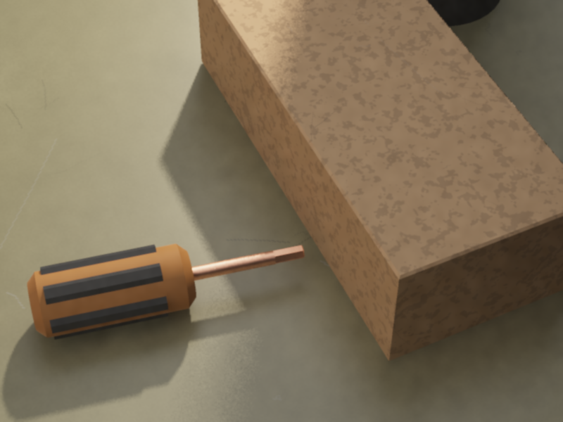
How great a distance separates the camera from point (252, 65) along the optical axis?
0.425 metres

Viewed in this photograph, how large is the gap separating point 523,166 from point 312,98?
73 mm

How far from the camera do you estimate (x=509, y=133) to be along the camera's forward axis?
0.399m

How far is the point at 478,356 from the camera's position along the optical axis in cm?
39.8

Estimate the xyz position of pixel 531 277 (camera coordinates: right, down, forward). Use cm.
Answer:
(8.1, 2.1, 39.8)

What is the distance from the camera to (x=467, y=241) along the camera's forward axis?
370mm

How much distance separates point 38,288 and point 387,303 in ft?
0.359

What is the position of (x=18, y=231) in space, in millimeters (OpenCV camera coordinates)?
(-92, 7, 431)

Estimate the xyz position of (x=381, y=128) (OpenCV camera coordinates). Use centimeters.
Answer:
(3.2, -2.7, 40.0)

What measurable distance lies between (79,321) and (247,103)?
0.351 feet

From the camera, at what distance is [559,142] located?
1.504 feet

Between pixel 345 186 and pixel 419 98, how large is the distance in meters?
0.047

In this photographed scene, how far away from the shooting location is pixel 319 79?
41.5 centimetres

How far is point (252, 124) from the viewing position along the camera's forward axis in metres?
0.450

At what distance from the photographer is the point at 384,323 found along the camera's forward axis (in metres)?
0.387

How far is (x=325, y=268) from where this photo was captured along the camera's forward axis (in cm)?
42.1

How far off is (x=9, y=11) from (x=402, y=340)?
0.740ft

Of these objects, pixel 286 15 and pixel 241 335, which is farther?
pixel 286 15

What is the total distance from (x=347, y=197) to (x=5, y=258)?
124 millimetres

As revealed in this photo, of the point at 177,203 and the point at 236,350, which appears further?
the point at 177,203

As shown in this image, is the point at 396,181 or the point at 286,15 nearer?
the point at 396,181
